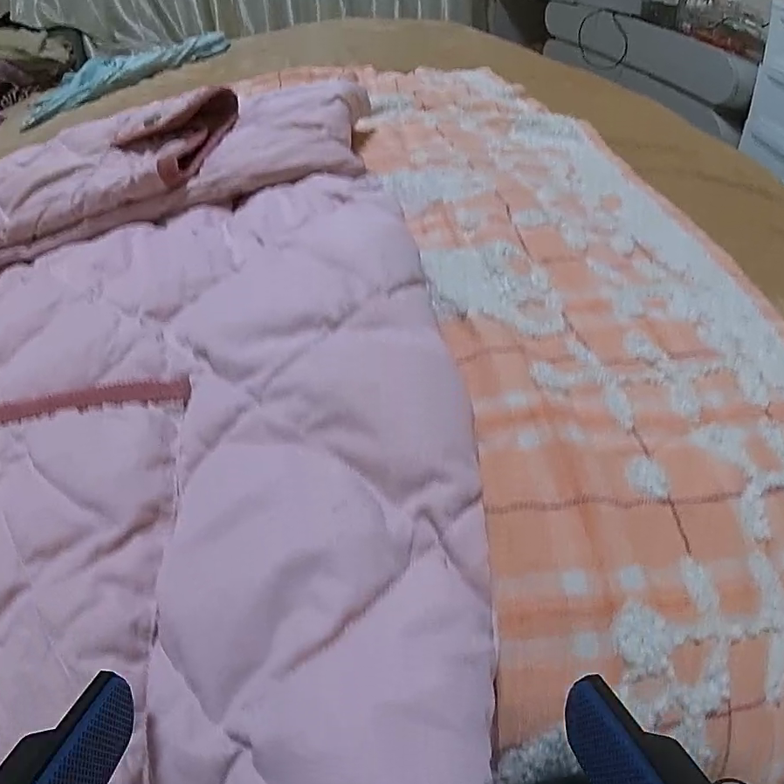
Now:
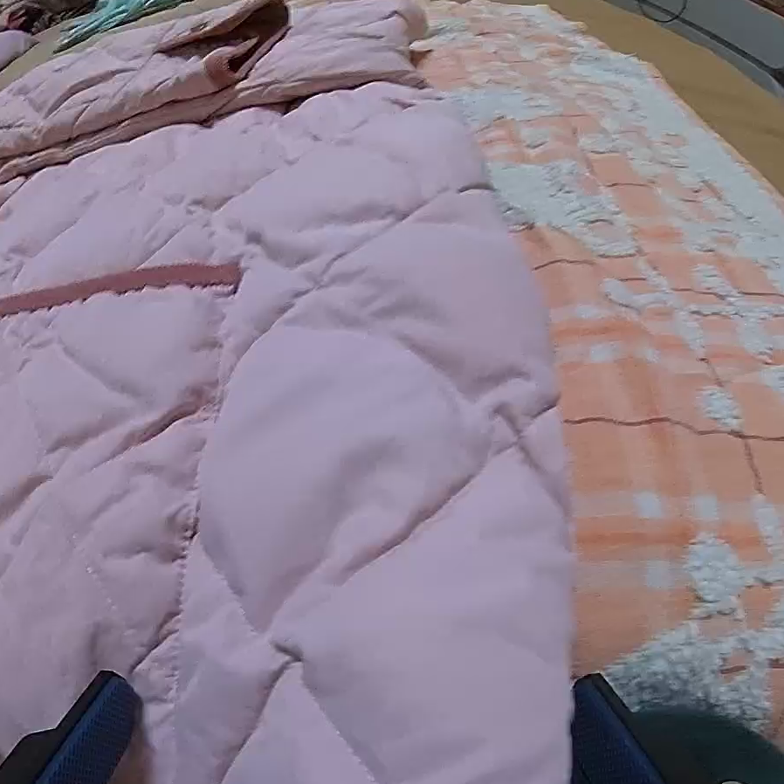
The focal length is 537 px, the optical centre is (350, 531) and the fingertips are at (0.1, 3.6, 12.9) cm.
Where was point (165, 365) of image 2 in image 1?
[125, 482]
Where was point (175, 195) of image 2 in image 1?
[131, 305]
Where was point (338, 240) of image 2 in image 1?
[276, 354]
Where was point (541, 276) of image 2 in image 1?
[469, 369]
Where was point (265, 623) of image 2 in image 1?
[220, 714]
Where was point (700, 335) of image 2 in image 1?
[629, 406]
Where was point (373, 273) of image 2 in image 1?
[308, 387]
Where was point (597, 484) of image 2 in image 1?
[523, 568]
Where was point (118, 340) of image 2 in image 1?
[82, 458]
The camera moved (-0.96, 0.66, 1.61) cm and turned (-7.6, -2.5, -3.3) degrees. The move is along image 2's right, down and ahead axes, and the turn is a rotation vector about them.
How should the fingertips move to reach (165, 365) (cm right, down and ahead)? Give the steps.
Match in image 1: (125, 482)
Lens distortion: too large to triangulate
Depth ≈ 13.6 cm
Right of the camera ≈ -5.1 cm
Down from the camera ≈ -4.6 cm
From the fingertips = (right, down, depth) − fingertips = (-5.1, -4.6, 13.6) − (0.1, 3.6, 12.9) = (-5.2, -8.2, 0.7) cm
Between the fingers? no
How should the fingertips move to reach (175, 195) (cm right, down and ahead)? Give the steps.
Match in image 1: (131, 305)
Lens distortion: too large to triangulate
Depth ≈ 18.7 cm
Right of the camera ≈ -7.4 cm
Down from the camera ≈ -14.3 cm
From the fingertips = (right, down, depth) − fingertips = (-7.4, -14.3, 18.7) − (0.1, 3.6, 12.9) = (-7.5, -17.9, 5.8) cm
Between the fingers? no
